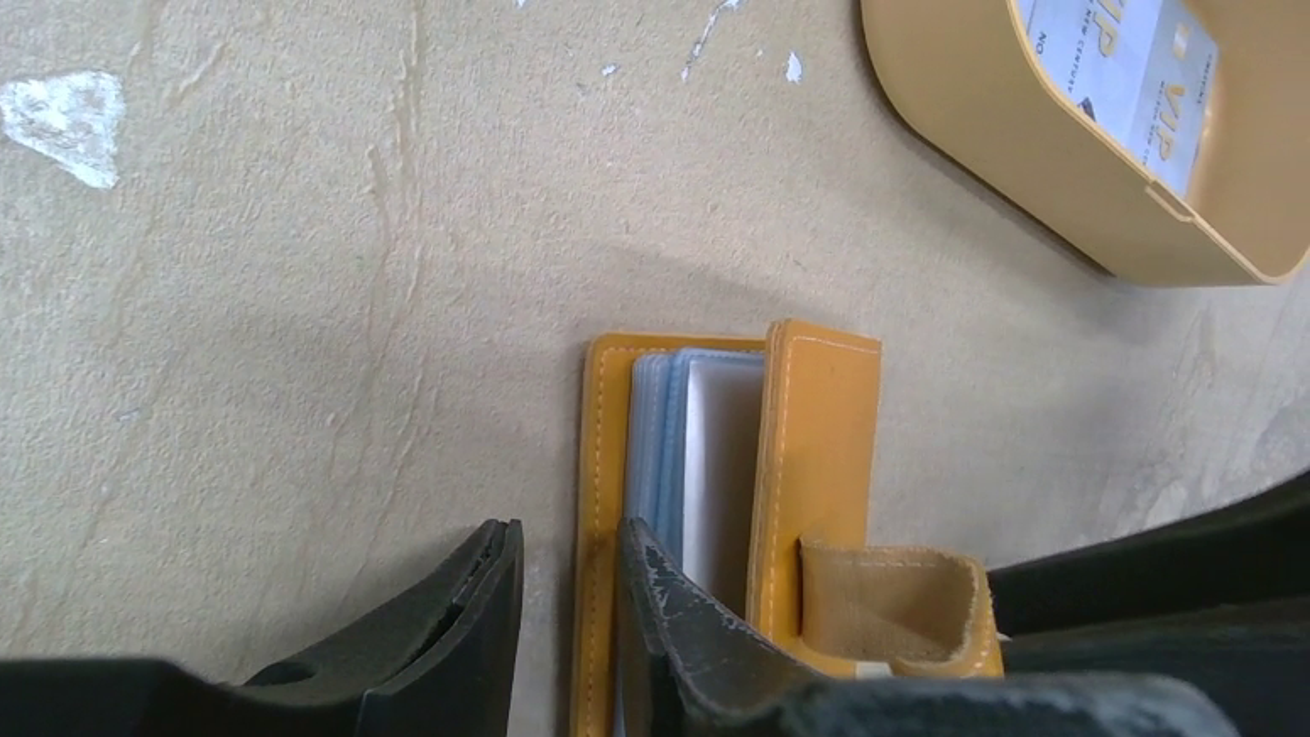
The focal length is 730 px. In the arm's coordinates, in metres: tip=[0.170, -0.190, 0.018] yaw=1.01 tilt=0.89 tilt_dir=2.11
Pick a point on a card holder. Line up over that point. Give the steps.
Card holder: at (854, 604)
Spot straight below the gripper: (544, 525)
Offset right in the image ~ 0.034 m
Offset up in the image ~ -0.007 m
Image right, in the arm's axes = (cos(yaw), sin(yaw)) = (cos(1.01), sin(1.01)) = (0.532, 0.847)
Image up, in the arm's axes = (-sin(yaw), cos(yaw)) = (-0.847, 0.532)
Move = offset right * image right + offset up * image up = 0.034 * (0.532, 0.847) + (-0.007) * (-0.847, 0.532) = (0.024, 0.025) m
New position = tip + move = (0.170, -0.190) + (0.024, 0.025) = (0.194, -0.165) m
Length of the move = sqrt(0.024**2 + 0.025**2) = 0.035 m
Already lined up (within 0.02 m)? 0.035 >= 0.02, so no
